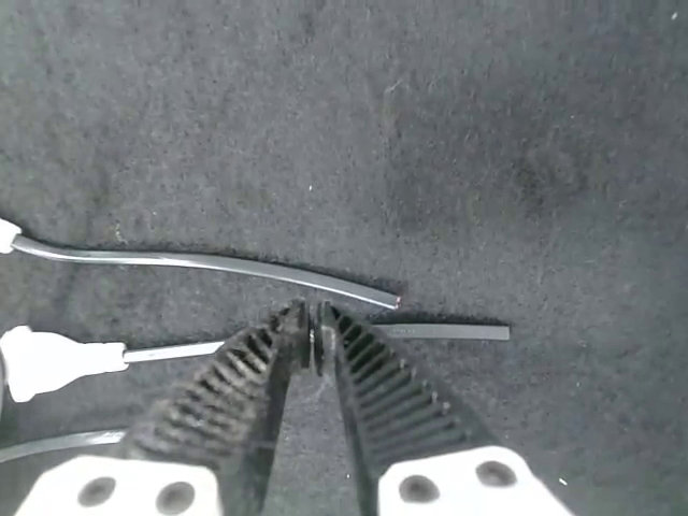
**Question:** What's the distance from my viewpoint to the plug near (38, 362)?
**Answer:** approximately 174 mm

**Question:** The plug near (38, 362) from point (412, 210), distance?
**Answer:** approximately 141 mm

**Question:** What is the distance between the camera and point (86, 22)?
**Answer:** approximately 141 mm

**Question:** Please tell me the depth of point (677, 393) as seen from the camera.
**Answer:** approximately 158 mm

**Question:** What's the 3D distance point (311, 278) to point (86, 22)?
**Answer:** approximately 99 mm

**Question:** Estimate the real-world distance between point (677, 393) and point (486, 374).
**Answer:** approximately 61 mm

**Question:** Not the pixel distance, the real one: how far is point (640, 202) from point (411, 296)?
**Answer:** approximately 71 mm

